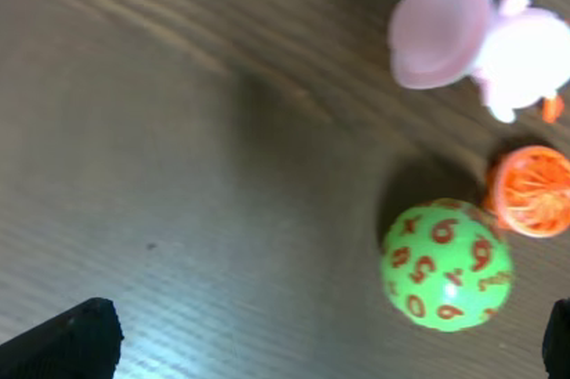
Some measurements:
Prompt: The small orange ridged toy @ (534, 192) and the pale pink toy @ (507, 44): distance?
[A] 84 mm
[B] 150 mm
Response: A

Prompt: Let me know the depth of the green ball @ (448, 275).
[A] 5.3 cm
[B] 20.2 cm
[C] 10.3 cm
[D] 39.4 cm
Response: B

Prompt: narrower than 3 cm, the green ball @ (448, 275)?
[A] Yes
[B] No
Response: B

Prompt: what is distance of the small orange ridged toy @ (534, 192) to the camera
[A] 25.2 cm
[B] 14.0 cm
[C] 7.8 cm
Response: A

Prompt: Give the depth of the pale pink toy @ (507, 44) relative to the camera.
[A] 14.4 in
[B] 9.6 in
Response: B

